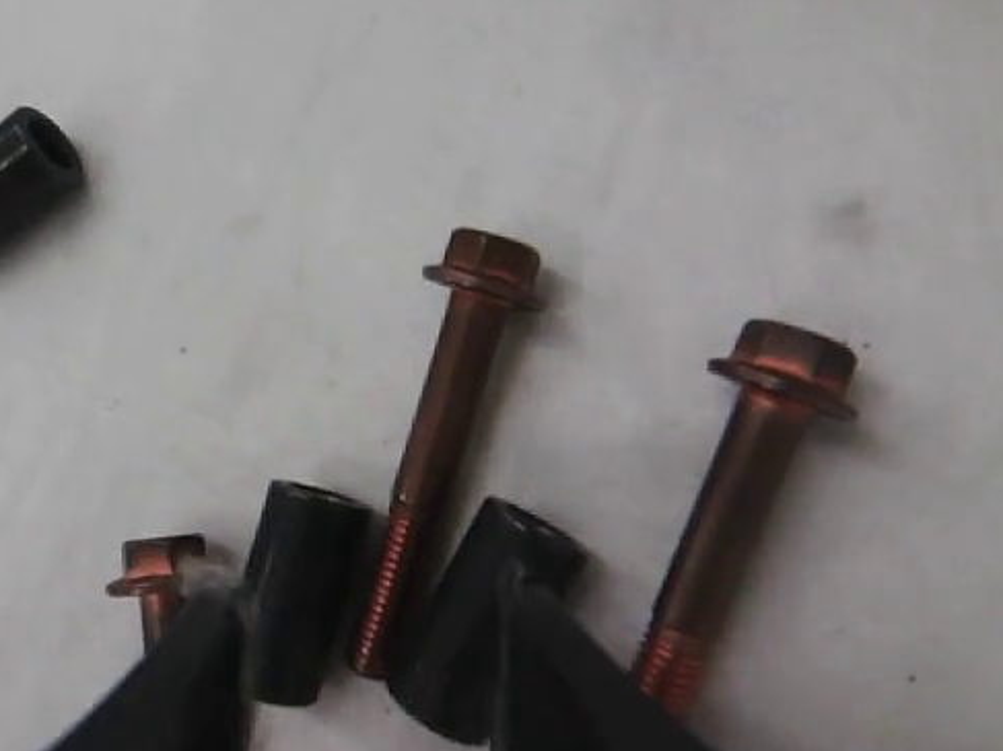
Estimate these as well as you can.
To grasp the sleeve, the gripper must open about 0.02 meters.
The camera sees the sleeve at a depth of 0.16 meters.
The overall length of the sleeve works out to 0.04 meters.
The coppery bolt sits 0.16 meters from the camera.
